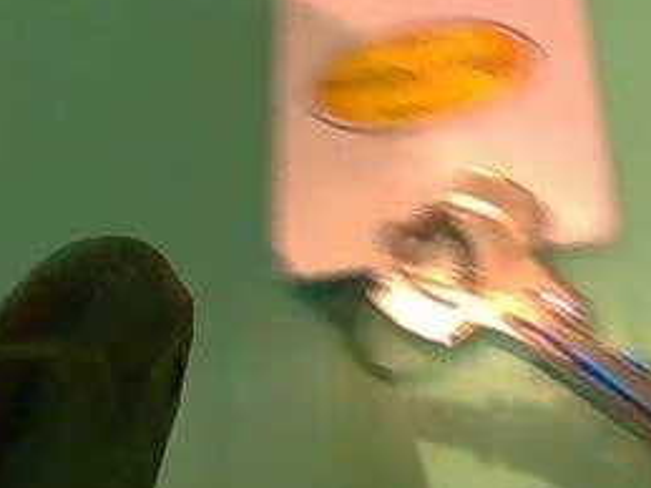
[request] Which is further off, the white tag at 428,44 or the keys at 508,298? Reply in plain English.
[reply] That would be the white tag.
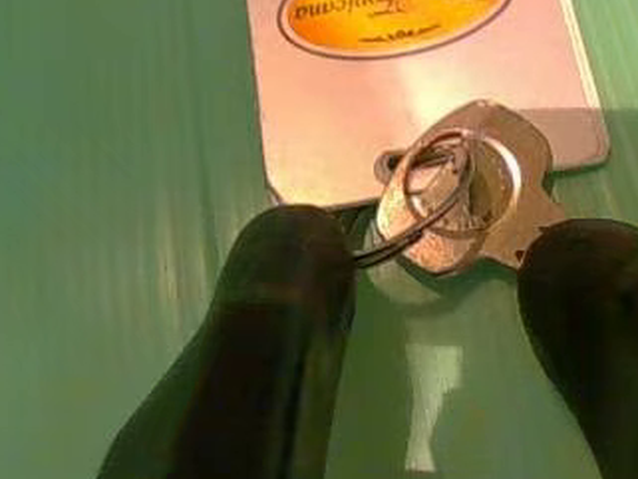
[request] Which is further off, the key at 458,201 or the spot at 42,167? Reply in plain English.
[reply] That would be the spot at 42,167.
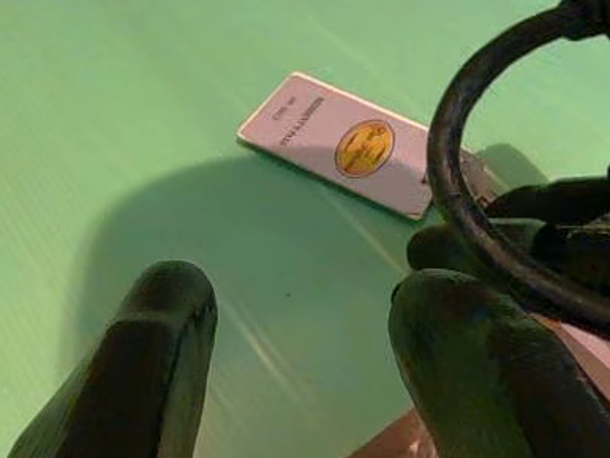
[request] Which is further off, the spot at 250,349 or the white card at 343,144? Reply in plain English.
[reply] That would be the white card at 343,144.
